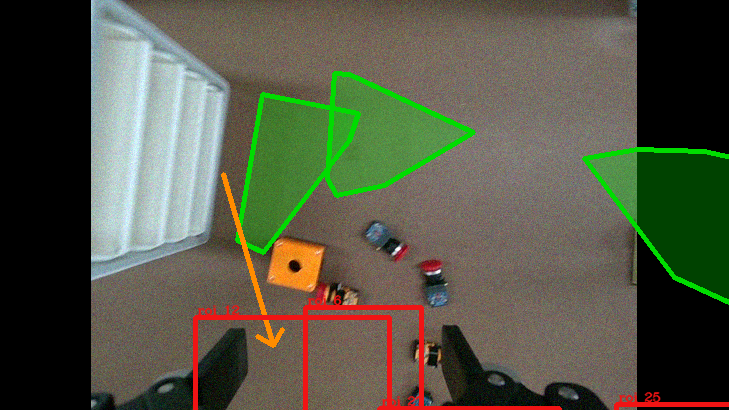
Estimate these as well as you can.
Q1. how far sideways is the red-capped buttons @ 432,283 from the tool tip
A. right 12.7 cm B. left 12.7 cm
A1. A

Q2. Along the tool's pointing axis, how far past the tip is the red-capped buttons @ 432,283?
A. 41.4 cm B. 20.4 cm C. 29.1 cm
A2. A

